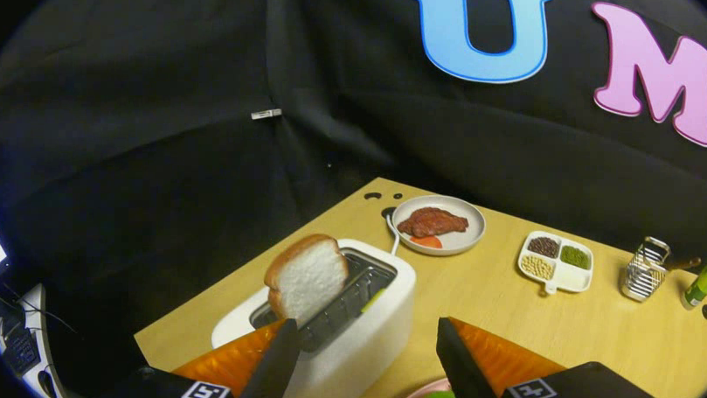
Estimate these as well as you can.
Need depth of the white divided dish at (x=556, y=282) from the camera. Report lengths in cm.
37.7 centimetres
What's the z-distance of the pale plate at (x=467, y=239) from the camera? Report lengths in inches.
20.7 inches
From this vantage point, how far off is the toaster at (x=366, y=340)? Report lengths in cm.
20.8 centimetres
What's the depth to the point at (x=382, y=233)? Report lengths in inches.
23.2 inches
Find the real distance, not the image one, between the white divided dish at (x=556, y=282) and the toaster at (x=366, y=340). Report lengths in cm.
37.4 centimetres
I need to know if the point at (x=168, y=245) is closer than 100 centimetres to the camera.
yes
